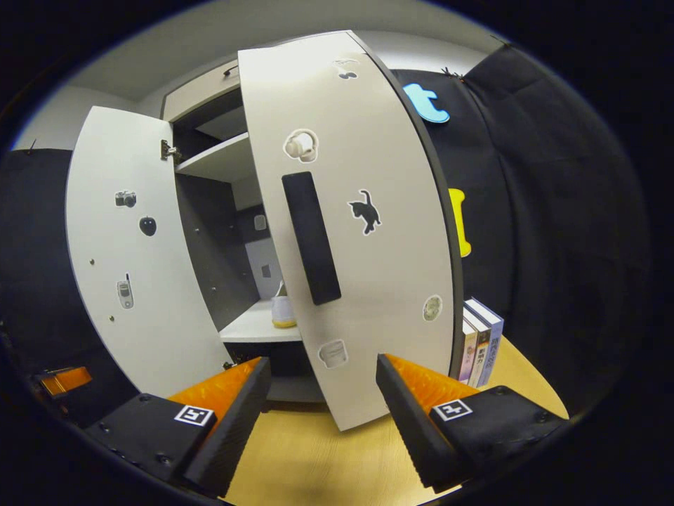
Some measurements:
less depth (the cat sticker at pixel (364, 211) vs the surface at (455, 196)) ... The cat sticker at pixel (364, 211).
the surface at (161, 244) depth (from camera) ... 0.317 m.
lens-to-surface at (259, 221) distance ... 0.650 m.
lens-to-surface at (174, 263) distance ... 0.344 m.
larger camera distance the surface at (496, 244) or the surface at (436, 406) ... The surface at (496, 244).
